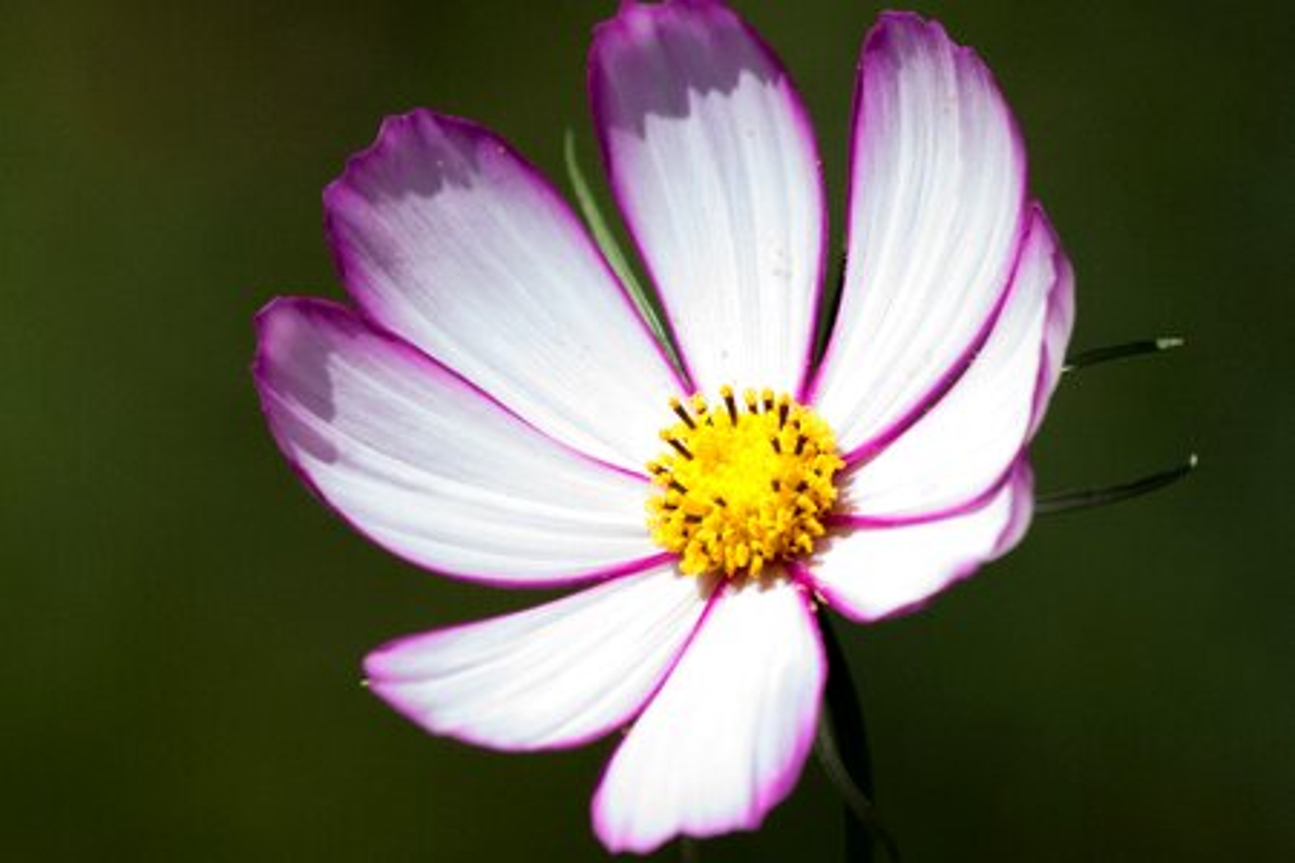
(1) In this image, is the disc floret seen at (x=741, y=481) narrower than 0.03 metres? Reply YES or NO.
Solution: YES
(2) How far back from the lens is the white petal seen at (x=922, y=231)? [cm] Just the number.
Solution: 24.1
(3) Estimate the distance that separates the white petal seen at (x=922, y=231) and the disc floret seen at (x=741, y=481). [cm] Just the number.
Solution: 2.4
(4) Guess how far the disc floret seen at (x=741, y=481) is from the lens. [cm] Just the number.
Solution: 24.8
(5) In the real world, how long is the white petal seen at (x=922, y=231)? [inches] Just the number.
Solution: 1.2
